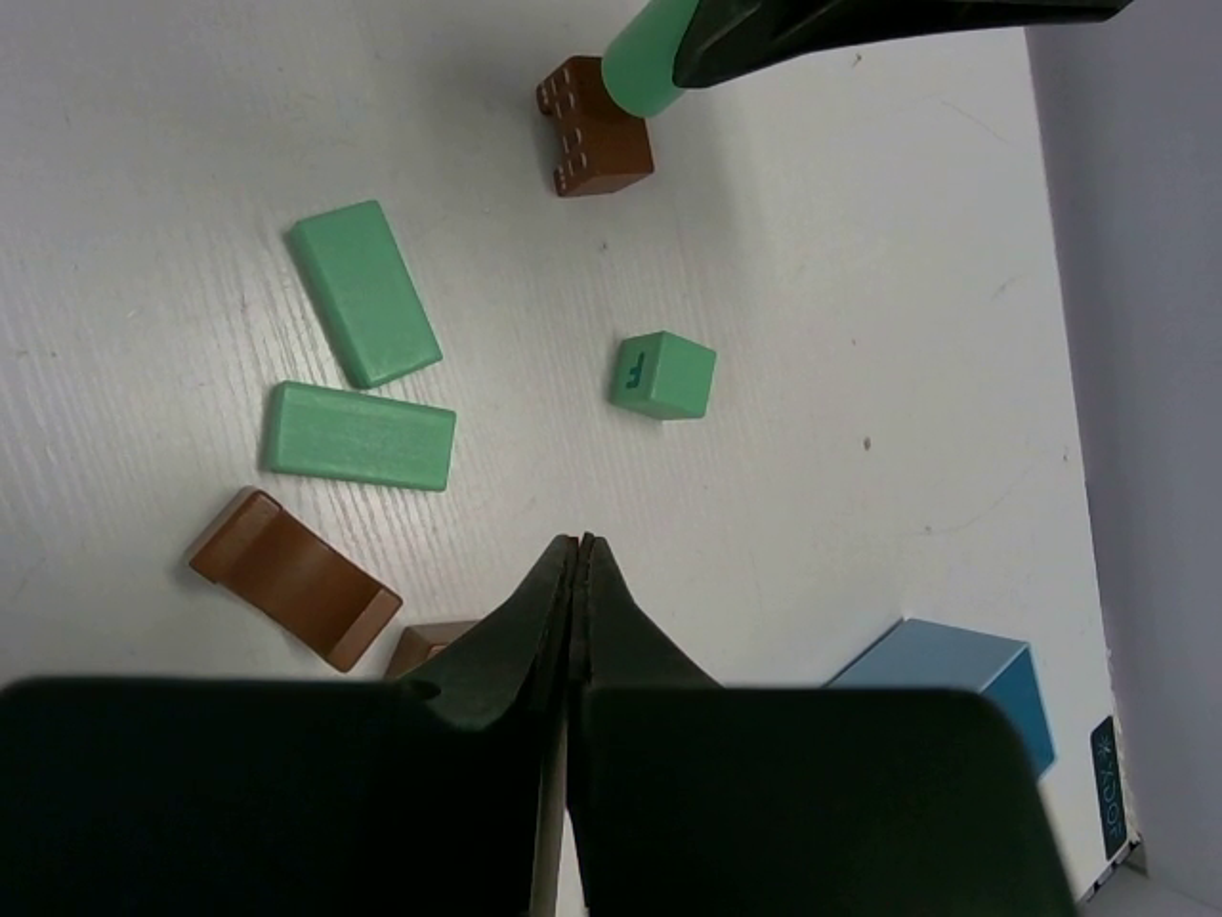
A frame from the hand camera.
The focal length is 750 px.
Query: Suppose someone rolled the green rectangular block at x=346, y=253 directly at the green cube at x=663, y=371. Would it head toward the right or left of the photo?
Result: right
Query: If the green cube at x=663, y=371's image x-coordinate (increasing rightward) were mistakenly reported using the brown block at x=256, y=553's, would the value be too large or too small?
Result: too small
